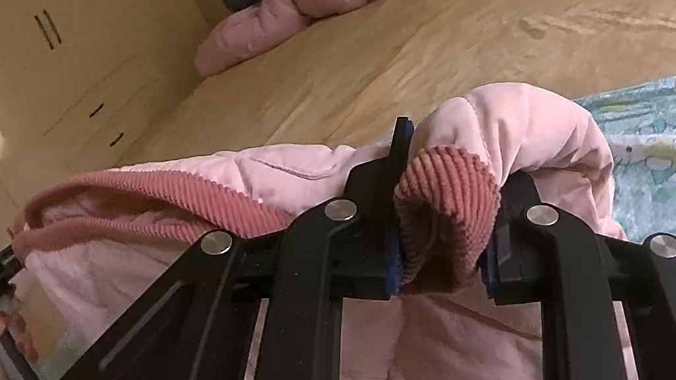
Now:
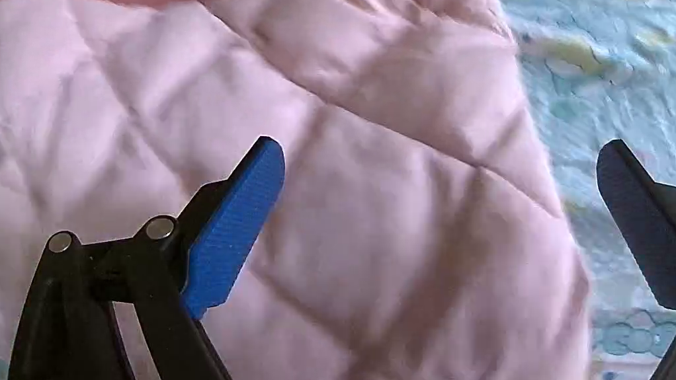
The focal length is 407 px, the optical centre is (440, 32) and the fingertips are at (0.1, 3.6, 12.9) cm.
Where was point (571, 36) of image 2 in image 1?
[662, 138]
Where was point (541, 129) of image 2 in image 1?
[647, 213]
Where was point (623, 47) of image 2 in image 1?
out of view
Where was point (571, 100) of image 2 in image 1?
[666, 186]
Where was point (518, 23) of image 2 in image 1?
[622, 138]
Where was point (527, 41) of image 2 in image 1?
[629, 151]
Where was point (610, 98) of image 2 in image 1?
out of view
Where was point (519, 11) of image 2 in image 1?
[623, 127]
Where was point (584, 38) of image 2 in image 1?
[672, 136]
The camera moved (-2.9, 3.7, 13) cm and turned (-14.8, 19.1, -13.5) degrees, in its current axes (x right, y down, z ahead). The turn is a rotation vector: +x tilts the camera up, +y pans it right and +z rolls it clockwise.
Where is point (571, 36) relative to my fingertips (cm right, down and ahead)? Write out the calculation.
Same point in image 1: (662, 138)
Lens distortion: too large to triangulate
Depth by eye ≈ 31.6 cm
Right of the camera ≈ 10.5 cm
Down from the camera ≈ 0.3 cm
Offset = (right, down, depth) − fingertips = (10.5, 0.3, 31.6) − (0.1, 3.6, 12.9) = (10.4, -3.3, 18.7) cm
Between the fingers? no
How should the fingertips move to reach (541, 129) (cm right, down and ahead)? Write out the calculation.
Same point in image 1: (647, 213)
Lens distortion: too large to triangulate
Depth by eye ≈ 26.2 cm
Right of the camera ≈ 6.7 cm
Down from the camera ≈ 6.5 cm
Offset = (right, down, depth) − fingertips = (6.7, 6.5, 26.2) − (0.1, 3.6, 12.9) = (6.6, 2.9, 13.3) cm
Between the fingers? no
